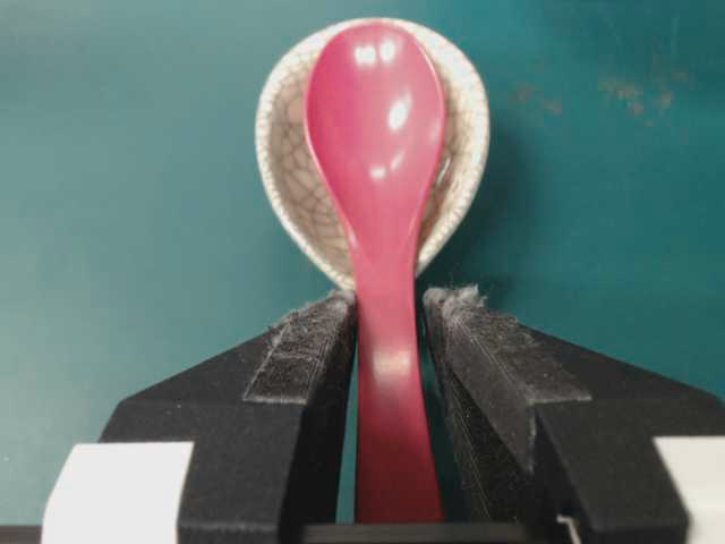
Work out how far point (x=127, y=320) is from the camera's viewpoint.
196 mm
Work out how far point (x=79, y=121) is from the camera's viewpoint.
234 mm
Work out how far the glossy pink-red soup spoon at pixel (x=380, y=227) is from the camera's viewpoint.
179 mm
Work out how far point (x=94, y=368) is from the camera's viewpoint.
189 mm
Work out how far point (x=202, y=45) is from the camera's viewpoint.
249 mm
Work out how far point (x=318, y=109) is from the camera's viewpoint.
193 mm
